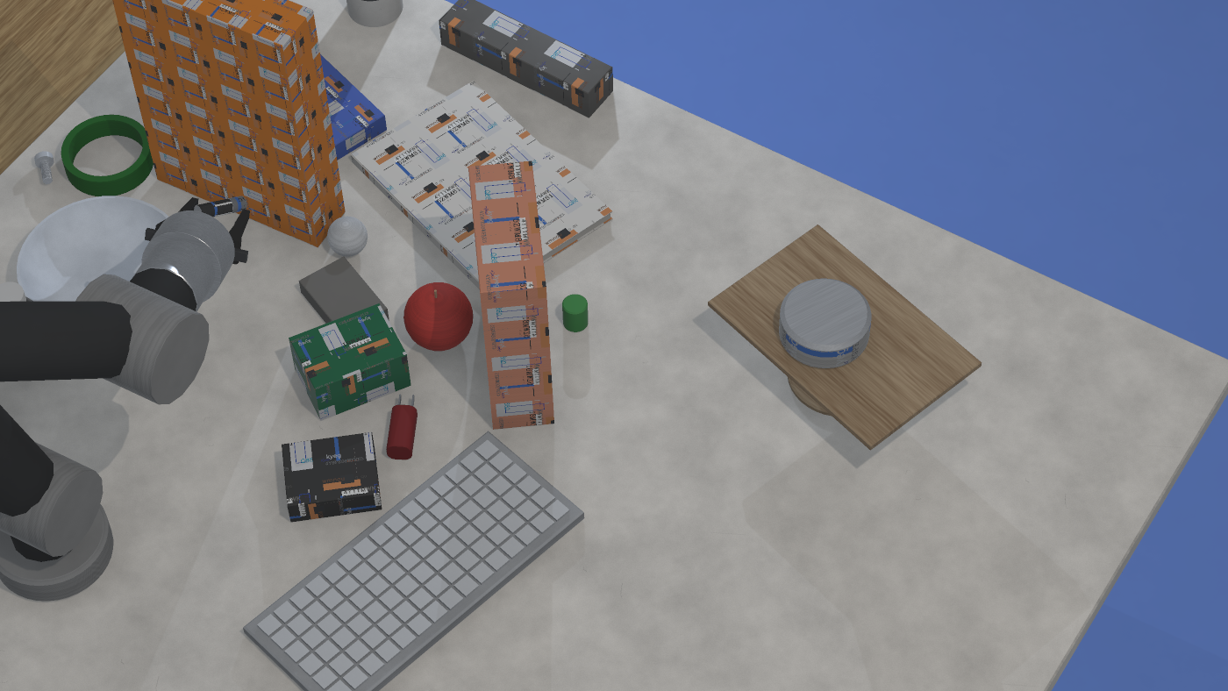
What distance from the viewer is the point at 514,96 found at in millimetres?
2625

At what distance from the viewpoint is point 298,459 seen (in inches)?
91.40

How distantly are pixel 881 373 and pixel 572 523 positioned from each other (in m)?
0.319

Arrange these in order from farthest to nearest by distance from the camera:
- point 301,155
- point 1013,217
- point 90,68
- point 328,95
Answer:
1. point 1013,217
2. point 90,68
3. point 328,95
4. point 301,155

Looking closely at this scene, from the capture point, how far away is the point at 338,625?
2228 mm

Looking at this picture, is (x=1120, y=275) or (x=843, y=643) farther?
(x=1120, y=275)

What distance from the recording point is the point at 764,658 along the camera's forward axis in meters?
2.221

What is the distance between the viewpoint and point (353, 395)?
2375mm

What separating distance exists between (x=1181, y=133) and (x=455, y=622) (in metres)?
1.593

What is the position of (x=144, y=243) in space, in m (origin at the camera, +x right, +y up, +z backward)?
(-0.472, 0.103, -2.503)

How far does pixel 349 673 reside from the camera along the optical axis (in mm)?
2200

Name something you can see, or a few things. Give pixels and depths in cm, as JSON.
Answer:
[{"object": "cylinder", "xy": [574, 313], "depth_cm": 241.5}, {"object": "battery", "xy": [223, 206], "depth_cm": 232.4}]

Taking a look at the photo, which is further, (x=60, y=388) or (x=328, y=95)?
(x=328, y=95)

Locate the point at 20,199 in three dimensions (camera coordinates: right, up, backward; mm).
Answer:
(-608, 150, -2551)

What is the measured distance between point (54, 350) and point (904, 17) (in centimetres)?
184.2

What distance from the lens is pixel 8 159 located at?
9.897 ft

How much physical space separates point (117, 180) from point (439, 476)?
49.6 cm

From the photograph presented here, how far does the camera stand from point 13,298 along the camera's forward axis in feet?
7.674
